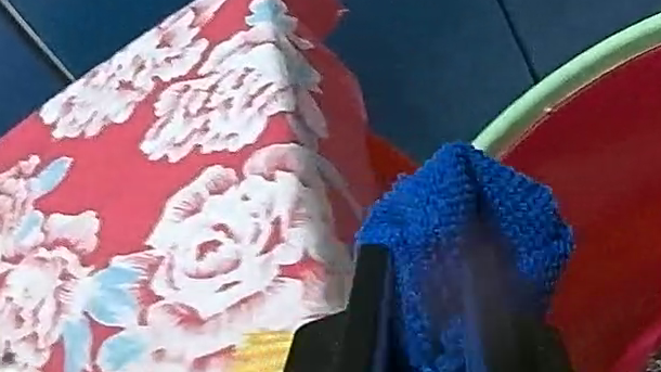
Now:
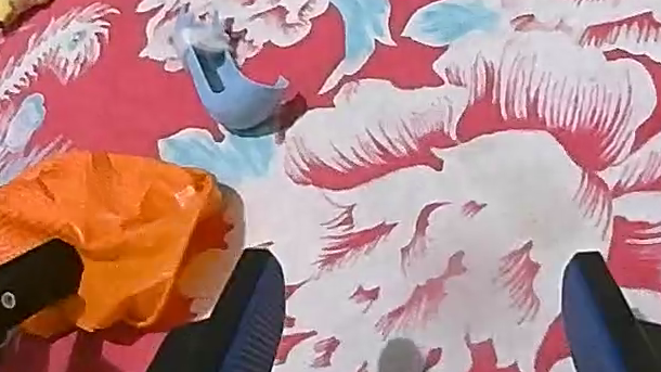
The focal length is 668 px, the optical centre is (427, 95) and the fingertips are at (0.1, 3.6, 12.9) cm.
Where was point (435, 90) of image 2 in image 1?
out of view
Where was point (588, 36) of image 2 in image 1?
[194, 367]
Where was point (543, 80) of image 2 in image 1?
out of view
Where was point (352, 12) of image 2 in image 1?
[71, 341]
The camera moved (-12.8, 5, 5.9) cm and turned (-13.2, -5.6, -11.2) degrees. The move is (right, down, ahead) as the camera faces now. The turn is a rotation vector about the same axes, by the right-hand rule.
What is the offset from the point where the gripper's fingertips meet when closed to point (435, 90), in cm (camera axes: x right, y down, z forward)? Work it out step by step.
Match in image 1: out of view, so can't triangulate
Depth ≈ 20.7 cm
Right of the camera = (x - centre x) * depth / focal length = (435 - 427) * 20.7 / 668 = 0.2 cm
Down from the camera = (y - centre y) * depth / focal length = (90 - 95) * 20.7 / 668 = -0.2 cm
From the fingertips = (right, down, depth) - fingertips = (0.2, -0.2, 20.7) - (0.1, 3.6, 12.9) = (0.1, -3.8, 7.8) cm
If I closed now, would that point be between the fingertips? no
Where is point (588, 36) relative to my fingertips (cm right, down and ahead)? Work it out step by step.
Match in image 1: (194, 367)
Lens distortion: too large to triangulate
Depth ≈ 19.7 cm
Right of the camera ≈ 4.9 cm
Down from the camera ≈ -1.8 cm
From the fingertips = (right, down, depth) - fingertips = (4.9, -1.8, 19.7) - (0.1, 3.6, 12.9) = (4.8, -5.4, 6.8) cm
If I closed now, would that point be between the fingertips? no
